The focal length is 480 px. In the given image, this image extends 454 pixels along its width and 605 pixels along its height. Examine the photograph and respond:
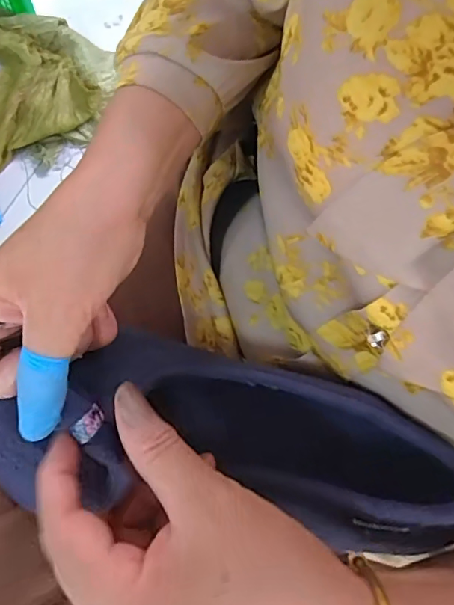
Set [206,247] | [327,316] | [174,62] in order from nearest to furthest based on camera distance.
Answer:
[174,62] → [327,316] → [206,247]

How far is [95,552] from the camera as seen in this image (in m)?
0.21

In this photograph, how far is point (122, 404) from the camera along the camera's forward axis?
232 millimetres

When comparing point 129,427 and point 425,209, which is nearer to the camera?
point 425,209

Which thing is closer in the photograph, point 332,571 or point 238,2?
point 332,571

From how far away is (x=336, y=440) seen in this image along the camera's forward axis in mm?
302

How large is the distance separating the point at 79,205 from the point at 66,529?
13.1cm

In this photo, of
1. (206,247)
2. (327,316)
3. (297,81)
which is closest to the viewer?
(297,81)

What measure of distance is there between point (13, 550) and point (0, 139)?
80.1 centimetres

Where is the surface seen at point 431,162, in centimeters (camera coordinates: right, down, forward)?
(7.6, -5.5, 18.6)

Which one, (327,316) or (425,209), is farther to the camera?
(327,316)

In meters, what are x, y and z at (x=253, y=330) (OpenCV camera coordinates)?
(0.014, 0.013, 0.325)

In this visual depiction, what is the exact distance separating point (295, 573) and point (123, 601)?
6.3cm

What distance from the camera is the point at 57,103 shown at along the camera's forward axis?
84.4 centimetres

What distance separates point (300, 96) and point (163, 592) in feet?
0.66

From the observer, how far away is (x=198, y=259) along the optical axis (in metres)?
0.33

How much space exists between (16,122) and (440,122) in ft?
2.87

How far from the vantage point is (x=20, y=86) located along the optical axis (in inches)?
31.90

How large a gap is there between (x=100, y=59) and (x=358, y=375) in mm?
883

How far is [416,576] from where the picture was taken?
0.24 meters

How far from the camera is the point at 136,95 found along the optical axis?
22.8 centimetres

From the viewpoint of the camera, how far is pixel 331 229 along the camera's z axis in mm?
227

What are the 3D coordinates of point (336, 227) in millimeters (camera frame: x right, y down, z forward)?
(48, -36, 224)
